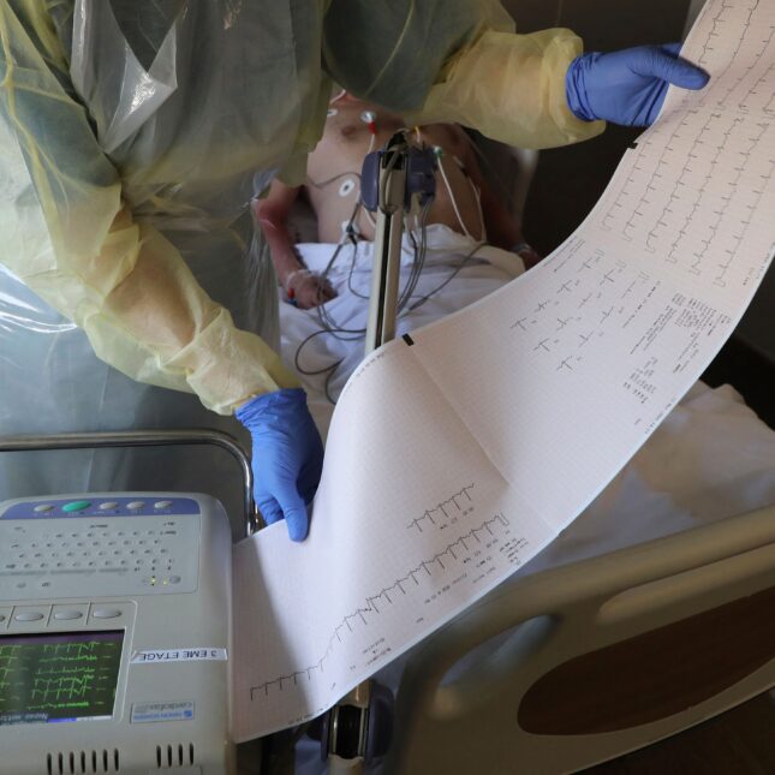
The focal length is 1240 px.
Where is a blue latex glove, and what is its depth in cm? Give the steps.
Location: (284, 457)
Endpoints: (276, 391), (293, 540)
Apparent span = sqrt((293 - 276)**2 + (540 - 391)**2) = 150 px
Real span ~ 16.0 cm
Depth = focal length * real span / apparent span = 1240 * 16.0 / 150 = 132.3 cm
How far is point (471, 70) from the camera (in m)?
1.421
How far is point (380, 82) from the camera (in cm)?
140.9
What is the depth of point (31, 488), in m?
1.439
